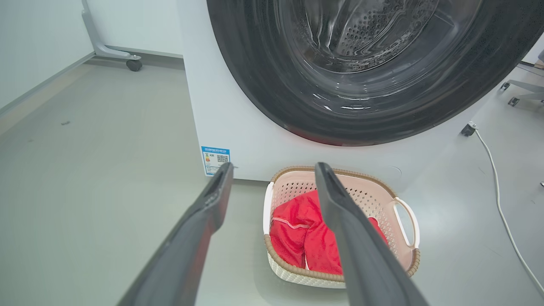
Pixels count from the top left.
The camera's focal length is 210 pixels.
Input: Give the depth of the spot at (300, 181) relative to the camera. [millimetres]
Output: The camera is separated from the spot at (300, 181) by 506 millimetres.
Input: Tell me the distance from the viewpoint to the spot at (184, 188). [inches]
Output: The distance from the camera to the spot at (184, 188) is 23 inches.
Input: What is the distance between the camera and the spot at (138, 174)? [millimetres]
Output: The depth of the spot at (138, 174) is 582 millimetres.
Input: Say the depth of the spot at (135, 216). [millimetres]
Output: Along the camera's viewing axis, the spot at (135, 216) is 497 millimetres out.
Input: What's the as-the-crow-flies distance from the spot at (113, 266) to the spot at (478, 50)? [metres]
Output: The segment joining the spot at (113, 266) and the spot at (478, 50) has a length of 0.79 metres.
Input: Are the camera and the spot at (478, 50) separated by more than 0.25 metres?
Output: yes
